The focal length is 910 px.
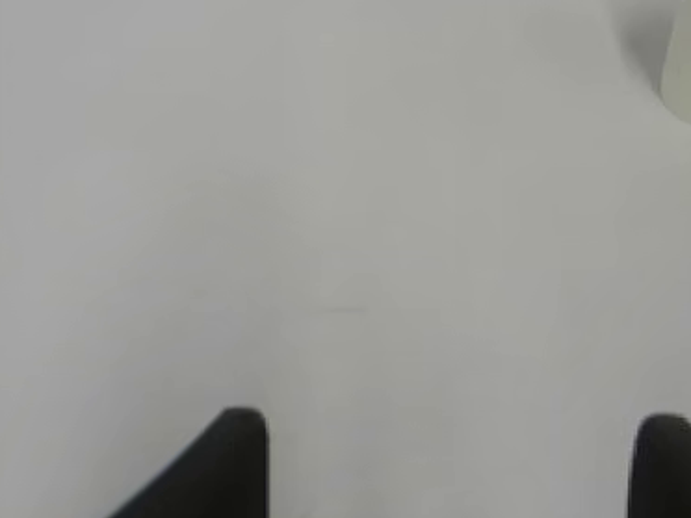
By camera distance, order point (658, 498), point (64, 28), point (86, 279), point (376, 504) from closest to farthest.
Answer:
1. point (658, 498)
2. point (376, 504)
3. point (86, 279)
4. point (64, 28)

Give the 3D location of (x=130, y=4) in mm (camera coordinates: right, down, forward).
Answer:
(-118, -142, 518)

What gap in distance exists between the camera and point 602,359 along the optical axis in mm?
375

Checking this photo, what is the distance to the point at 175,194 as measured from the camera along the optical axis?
0.43 metres

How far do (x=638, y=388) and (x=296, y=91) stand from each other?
0.750 ft

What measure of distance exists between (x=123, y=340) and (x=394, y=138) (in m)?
0.16

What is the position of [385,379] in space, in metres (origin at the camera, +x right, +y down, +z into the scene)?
(0.016, 0.049, 0.373)

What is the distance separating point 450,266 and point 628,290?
0.08 m

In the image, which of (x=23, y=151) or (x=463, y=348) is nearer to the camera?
(x=463, y=348)

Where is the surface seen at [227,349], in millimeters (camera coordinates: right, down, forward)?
(-48, 37, 384)

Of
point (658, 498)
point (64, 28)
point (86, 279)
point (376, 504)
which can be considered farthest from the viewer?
point (64, 28)

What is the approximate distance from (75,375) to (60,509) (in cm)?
5.4

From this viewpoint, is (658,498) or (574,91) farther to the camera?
(574,91)

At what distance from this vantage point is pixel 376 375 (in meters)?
0.37

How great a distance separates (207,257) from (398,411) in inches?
4.44

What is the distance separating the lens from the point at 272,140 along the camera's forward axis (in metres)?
0.45

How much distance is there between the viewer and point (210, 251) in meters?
0.41

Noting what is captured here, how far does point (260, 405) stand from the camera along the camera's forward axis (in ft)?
1.21

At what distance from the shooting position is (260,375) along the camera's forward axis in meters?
0.38

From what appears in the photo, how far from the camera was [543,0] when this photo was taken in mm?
520

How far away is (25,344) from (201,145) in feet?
0.41

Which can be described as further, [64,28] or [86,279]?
[64,28]

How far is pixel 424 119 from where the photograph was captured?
1.515ft
